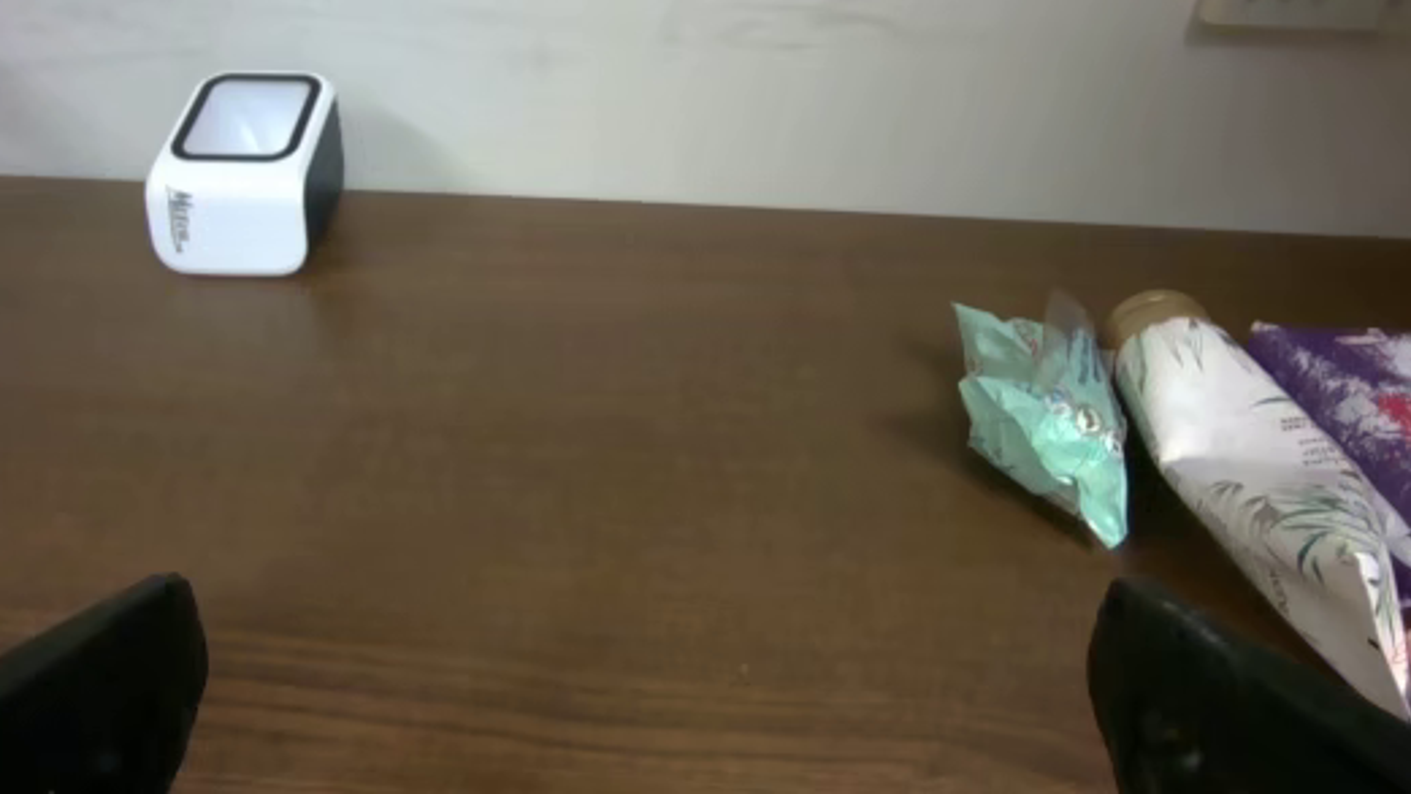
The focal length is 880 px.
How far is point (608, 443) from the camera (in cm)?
39.3
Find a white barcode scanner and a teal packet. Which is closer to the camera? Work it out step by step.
White barcode scanner: at (247, 182), depth ≈ 49.4 cm
Teal packet: at (1035, 386), depth ≈ 36.3 cm
Compare the depths: 36.3 < 49.4
Closer to the camera: teal packet
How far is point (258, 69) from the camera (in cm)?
59.8
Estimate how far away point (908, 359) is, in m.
0.46
